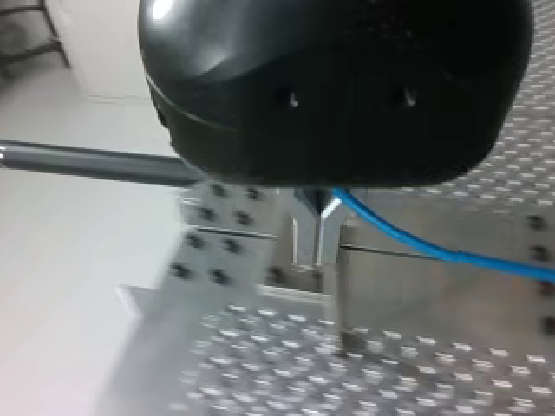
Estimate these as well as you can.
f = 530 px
Q1. is point (x=195, y=229) closer than 0.2 meters to the camera
A1. no

Q2. Please report the distance between the lens and point (x=104, y=356). A rough figure will do.
A2. 1.1 meters

Q3. For this image, determine the depth of point (x=71, y=221). A rough figure will do.
A3. 1.5 meters

Q4. What's the depth of point (x=89, y=250) in this frame? A rough figure will do.
A4. 1.4 meters

